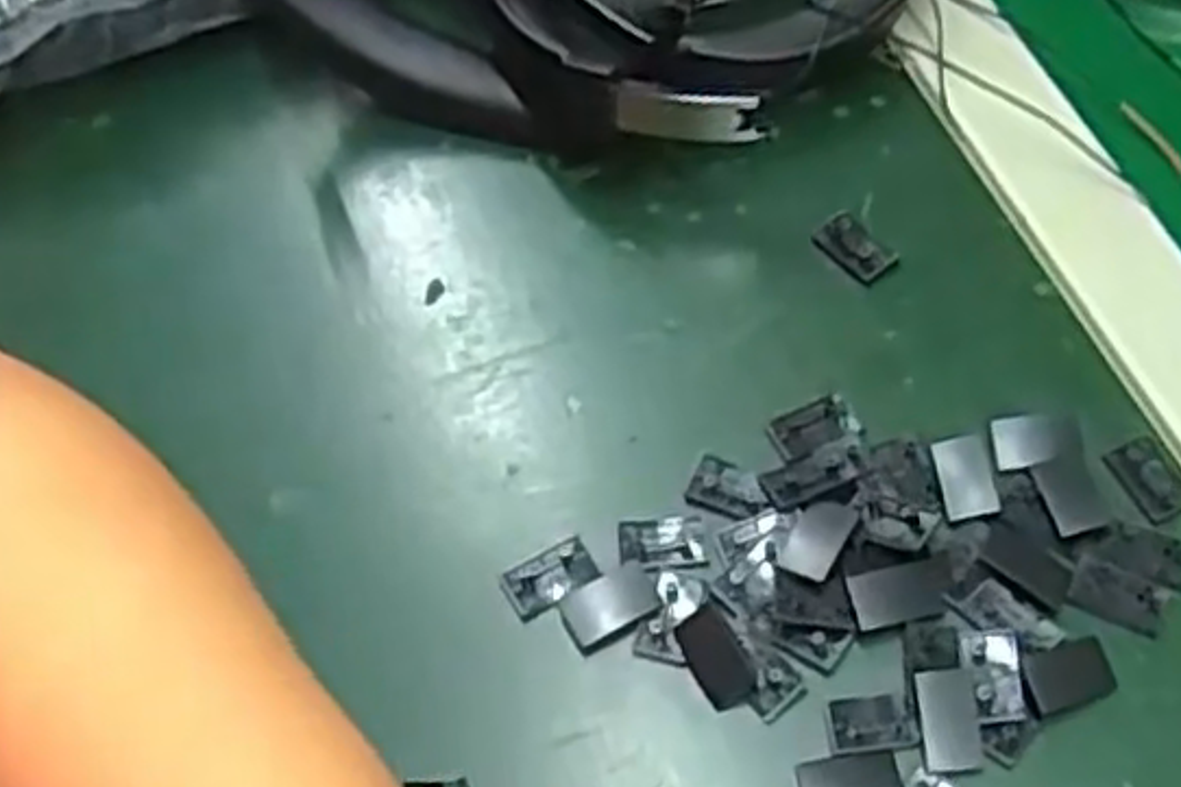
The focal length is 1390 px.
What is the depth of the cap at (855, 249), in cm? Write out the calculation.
Endpoints: (826, 221), (883, 279)
Actual span ≈ 2.6 cm
Span in pixels = √((883 - 826)² + (279 - 221)²) = 81 px
Distance from the camera = focal length × actual span / span in pixels = 1390 × 2.6 / 81 = 44.6 cm
